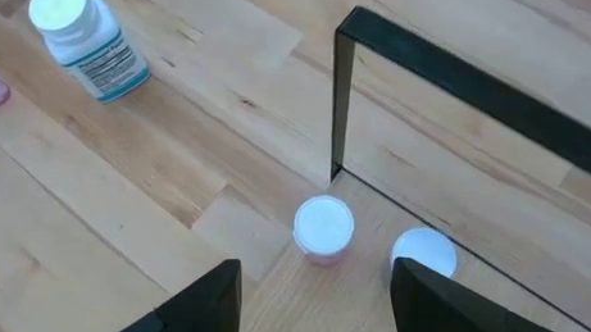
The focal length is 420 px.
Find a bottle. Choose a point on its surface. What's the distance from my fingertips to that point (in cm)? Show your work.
Where the fingertips would meet: pixel (320, 278), depth ≈ 10.9 cm
Bottle: pixel (90, 49), depth ≈ 27.9 cm
Ahead = object depth − fingertip depth = 27.9 − 10.9 = 17.0 cm
Right of the fingertips ≈ -13.8 cm
Down from the fingertips ≈ -12.4 cm
Total distance = √(ahead² + right² + down²) = √(17.0² + (-13.8)² + (-12.4)²) = 25.2 cm
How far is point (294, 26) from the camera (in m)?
0.33
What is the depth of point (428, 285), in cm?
8.7
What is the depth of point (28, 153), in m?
0.33
